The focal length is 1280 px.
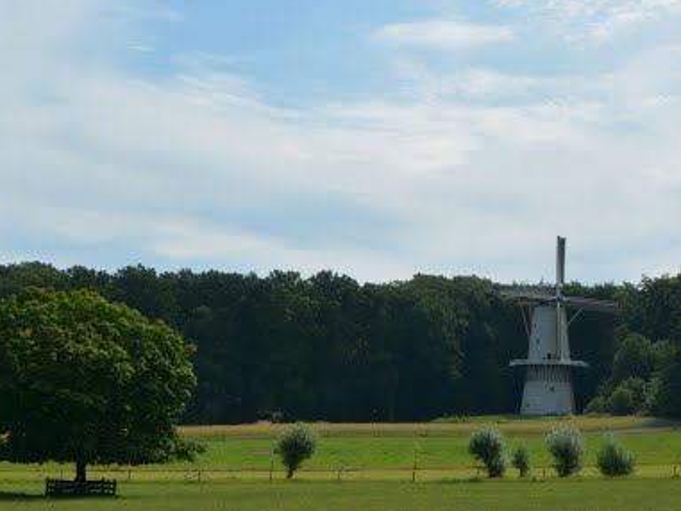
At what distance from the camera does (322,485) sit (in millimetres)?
57996

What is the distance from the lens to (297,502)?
46672 mm

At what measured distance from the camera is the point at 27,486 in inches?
2308

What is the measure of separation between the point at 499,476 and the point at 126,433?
2117cm

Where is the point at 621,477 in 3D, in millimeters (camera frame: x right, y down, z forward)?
(13958, 11047, 63100)

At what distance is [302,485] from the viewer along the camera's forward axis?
57908mm

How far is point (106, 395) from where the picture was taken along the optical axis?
5412cm

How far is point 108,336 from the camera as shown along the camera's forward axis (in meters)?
56.4

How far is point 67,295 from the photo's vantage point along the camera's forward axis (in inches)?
2276

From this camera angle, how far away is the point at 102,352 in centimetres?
5445

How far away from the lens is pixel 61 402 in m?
53.2

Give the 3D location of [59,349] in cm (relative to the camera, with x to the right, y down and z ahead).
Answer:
(-1151, 384, 5413)

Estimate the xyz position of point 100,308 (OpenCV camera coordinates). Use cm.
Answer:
(-1051, 230, 5772)
